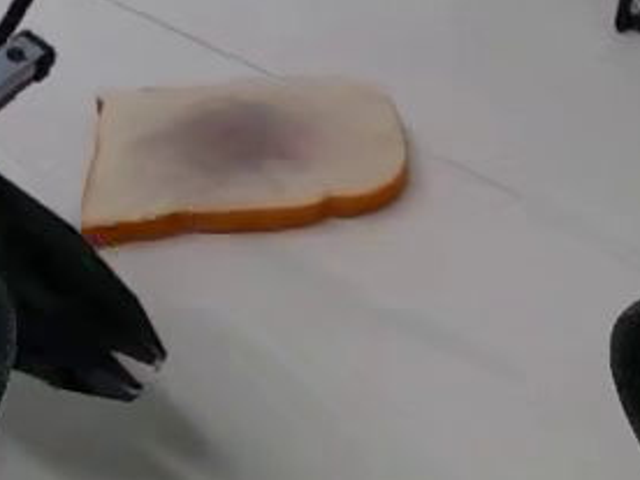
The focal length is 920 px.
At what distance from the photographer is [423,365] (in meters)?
0.311

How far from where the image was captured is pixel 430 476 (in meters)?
0.274

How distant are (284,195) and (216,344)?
0.082 meters

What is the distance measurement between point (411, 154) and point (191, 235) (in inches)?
4.21

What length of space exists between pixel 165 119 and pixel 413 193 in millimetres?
127

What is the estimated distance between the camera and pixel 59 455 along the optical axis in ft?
0.900

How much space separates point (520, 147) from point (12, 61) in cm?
22.9

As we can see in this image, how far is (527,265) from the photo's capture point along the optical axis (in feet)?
1.155

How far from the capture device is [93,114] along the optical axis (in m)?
0.446

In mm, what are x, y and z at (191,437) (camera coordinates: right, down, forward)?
(-40, 62, 283)

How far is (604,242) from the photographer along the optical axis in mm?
361

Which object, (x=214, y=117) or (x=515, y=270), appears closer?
(x=515, y=270)

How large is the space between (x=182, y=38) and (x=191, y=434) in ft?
0.931

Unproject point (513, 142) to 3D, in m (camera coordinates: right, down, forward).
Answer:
(0.084, -0.042, 0.416)

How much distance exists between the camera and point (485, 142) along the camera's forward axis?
0.416 m

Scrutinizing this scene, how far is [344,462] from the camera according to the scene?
0.910 feet

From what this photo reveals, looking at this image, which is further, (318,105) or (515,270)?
(318,105)

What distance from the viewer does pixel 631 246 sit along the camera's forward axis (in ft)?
1.180

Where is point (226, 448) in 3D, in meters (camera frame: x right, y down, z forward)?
(-0.029, 0.065, 0.280)

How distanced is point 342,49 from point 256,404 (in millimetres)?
248
